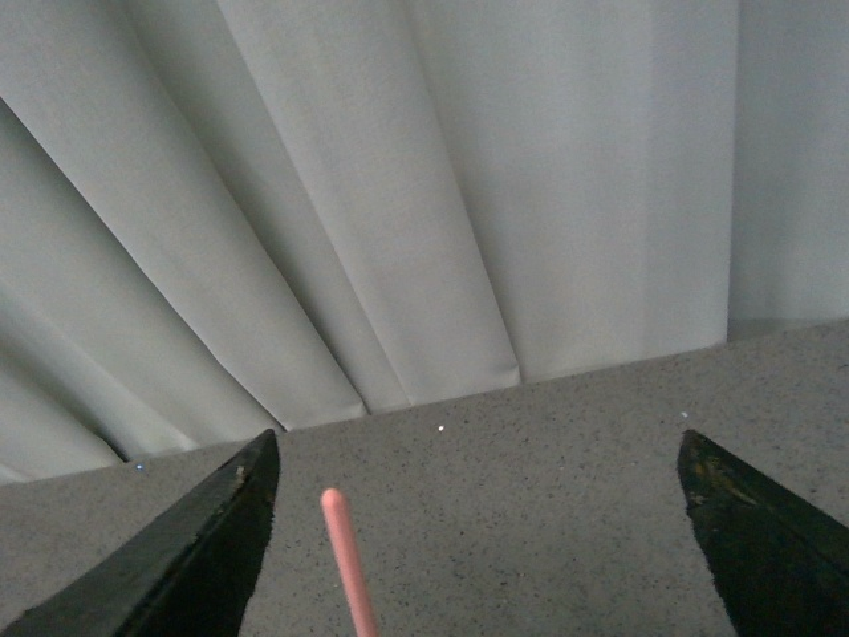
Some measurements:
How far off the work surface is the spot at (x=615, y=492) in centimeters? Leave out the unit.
0.0
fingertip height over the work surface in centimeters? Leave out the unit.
27.4
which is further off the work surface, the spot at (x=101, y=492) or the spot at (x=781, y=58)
spot at (x=781, y=58)
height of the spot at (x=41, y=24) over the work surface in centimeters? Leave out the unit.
34.5
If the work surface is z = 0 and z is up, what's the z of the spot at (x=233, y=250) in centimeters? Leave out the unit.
19.9
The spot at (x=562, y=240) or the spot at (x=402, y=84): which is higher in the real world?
spot at (x=402, y=84)
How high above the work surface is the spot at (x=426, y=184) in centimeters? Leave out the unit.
20.6
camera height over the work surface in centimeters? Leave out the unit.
35.9
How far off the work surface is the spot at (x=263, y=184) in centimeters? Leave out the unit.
22.2
